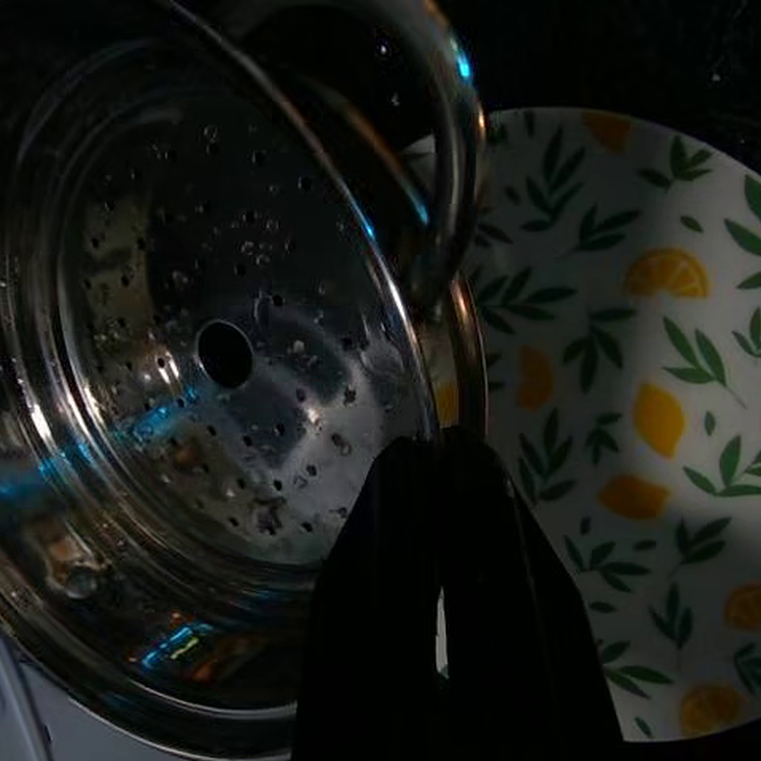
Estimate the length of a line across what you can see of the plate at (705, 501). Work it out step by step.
Real span ≈ 15.1 cm
Endpoints: (648, 124), (739, 725)
Span in pixels = √((739 − 648)² + (725 − 124)²) = 608 px
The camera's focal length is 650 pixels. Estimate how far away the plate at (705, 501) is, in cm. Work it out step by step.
Depth = focal length × real span ÷ span in pixels = 650 × 15.1 ÷ 608 = 16.1 cm
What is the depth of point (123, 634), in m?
0.19
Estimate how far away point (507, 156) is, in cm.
16.6
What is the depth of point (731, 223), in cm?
14.7
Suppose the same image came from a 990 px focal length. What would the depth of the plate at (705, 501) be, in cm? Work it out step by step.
Depth = focal length × real span ÷ span in pixels = 990 × 15.1 ÷ 608 = 24.6 cm
